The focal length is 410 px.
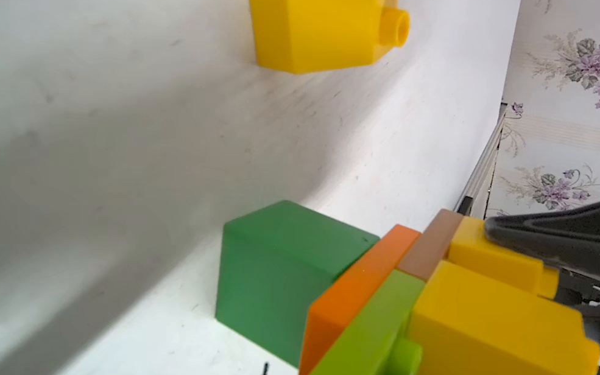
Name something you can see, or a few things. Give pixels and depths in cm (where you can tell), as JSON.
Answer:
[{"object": "orange brick", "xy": [351, 302]}, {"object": "dark green brick", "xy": [275, 278], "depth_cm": 12.2}]

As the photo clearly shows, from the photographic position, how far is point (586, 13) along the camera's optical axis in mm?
524

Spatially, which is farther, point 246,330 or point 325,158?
point 325,158

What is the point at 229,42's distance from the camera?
0.343 feet

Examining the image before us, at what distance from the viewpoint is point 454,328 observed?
0.287 feet

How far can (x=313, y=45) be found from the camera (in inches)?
4.22

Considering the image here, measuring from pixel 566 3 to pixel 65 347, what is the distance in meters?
0.664

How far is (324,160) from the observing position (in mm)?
166

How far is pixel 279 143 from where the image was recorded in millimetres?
136

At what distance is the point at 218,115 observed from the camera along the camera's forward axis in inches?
4.29

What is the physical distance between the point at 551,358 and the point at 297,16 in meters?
0.094

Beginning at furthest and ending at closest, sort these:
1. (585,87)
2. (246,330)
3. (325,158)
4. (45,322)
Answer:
1. (585,87)
2. (325,158)
3. (246,330)
4. (45,322)

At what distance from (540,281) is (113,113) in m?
0.134

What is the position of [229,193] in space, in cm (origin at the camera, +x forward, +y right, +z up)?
(12.2, -2.0, -0.2)

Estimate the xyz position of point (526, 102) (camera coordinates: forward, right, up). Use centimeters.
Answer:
(63.0, 36.9, 12.9)

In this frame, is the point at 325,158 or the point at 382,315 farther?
the point at 325,158

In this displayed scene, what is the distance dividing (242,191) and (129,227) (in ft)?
0.125

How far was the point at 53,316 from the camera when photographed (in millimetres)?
88
